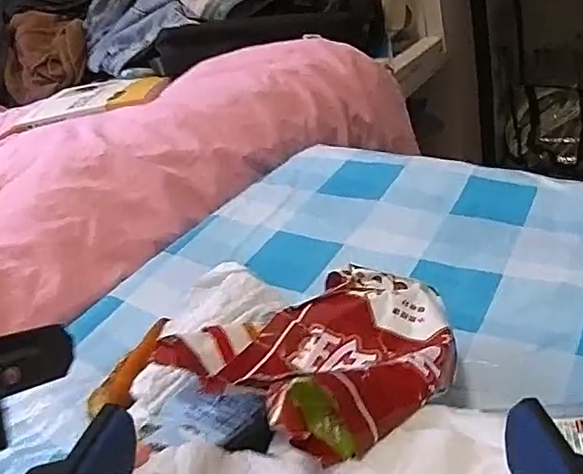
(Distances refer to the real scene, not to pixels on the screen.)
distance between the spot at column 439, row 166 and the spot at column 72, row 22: 908 millimetres
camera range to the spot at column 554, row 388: 237 millimetres
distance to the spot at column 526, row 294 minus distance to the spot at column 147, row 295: -71 millimetres
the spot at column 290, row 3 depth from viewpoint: 871 millimetres
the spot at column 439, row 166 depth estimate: 438 millimetres
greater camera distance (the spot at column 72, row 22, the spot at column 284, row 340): the spot at column 72, row 22
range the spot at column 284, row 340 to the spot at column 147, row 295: 173 millimetres
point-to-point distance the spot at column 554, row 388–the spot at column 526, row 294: 73 millimetres
